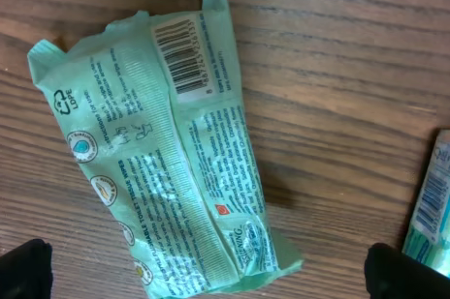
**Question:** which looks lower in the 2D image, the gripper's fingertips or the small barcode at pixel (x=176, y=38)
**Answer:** the gripper's fingertips

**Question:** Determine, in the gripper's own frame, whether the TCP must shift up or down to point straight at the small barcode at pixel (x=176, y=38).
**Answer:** up

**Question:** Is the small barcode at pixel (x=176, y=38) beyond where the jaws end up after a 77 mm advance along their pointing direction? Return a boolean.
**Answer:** false

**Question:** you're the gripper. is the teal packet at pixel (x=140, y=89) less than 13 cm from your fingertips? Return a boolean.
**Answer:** true

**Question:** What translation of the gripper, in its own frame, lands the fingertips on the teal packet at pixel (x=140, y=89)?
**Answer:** 2.7 cm to the left, 4.3 cm up, 3.5 cm forward

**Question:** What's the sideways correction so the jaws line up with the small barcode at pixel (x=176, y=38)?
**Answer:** 1.4 cm to the left

